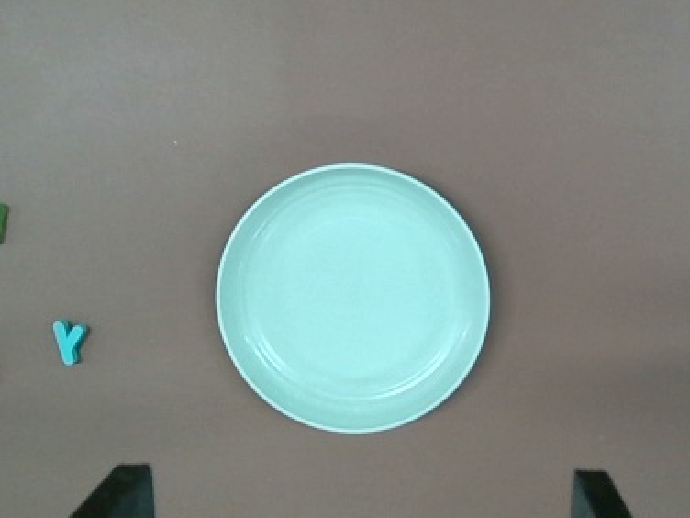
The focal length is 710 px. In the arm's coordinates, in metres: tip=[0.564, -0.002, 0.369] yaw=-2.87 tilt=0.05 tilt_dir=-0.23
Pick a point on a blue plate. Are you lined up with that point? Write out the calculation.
Blue plate: at (351, 283)
Going straight down, the gripper lands at: (419, 262)
Offset right in the image ≈ -0.051 m
Offset up in the image ≈ -0.016 m
Image right, in the arm's axes = (cos(yaw), sin(yaw)) = (cos(-2.87), sin(-2.87)) = (-0.963, -0.268)
Image up, in the arm's axes = (-sin(yaw), cos(yaw)) = (0.268, -0.963)
Move = offset right × image right + offset up × image up = -0.051 × (-0.963, -0.268) + (-0.016) × (0.268, -0.963) = (0.045, 0.029) m
New position = tip + move = (0.564, -0.002) + (0.045, 0.029) = (0.609, 0.027) m
Length of the move = √(0.045² + 0.029²) = 0.054 m
Lined up (within 0.02 m)? 0.054 ≥ 0.02, so no
